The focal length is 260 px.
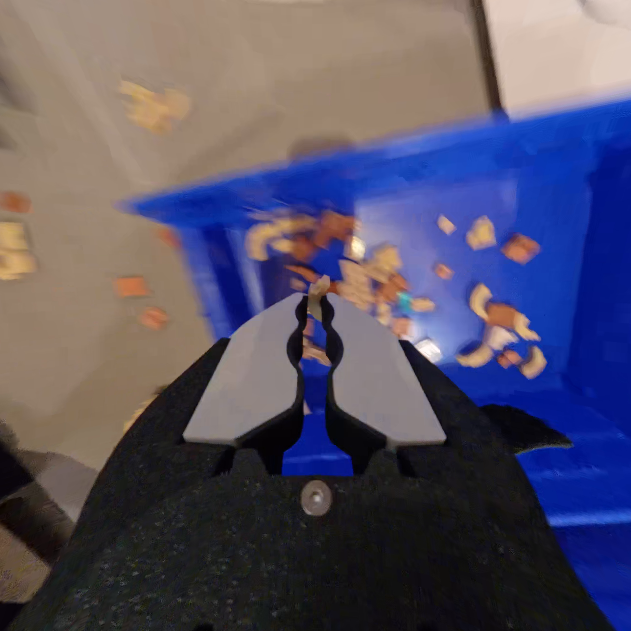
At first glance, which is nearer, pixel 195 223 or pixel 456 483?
pixel 456 483

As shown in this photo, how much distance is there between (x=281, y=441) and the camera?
7.2 centimetres

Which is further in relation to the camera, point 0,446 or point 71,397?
point 0,446

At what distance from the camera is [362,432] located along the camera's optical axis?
0.219 feet

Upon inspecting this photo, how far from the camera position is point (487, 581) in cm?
4.1

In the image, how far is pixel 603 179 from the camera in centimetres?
17.4

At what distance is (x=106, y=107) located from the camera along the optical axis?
0.19m

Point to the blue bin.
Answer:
[512,164]

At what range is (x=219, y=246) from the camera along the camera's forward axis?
7.51 inches

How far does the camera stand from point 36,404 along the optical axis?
28.6 centimetres

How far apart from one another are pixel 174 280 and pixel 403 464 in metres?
0.23

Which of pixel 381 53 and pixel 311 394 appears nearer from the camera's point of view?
pixel 381 53

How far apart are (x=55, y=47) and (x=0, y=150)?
0.293 feet

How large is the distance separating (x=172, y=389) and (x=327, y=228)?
0.16m

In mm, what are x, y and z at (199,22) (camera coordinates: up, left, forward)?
(187, 74, 170)

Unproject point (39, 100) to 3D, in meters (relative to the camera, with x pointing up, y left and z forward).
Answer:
(0.156, 0.199, 0.191)

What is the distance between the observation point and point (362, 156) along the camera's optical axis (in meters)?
0.10
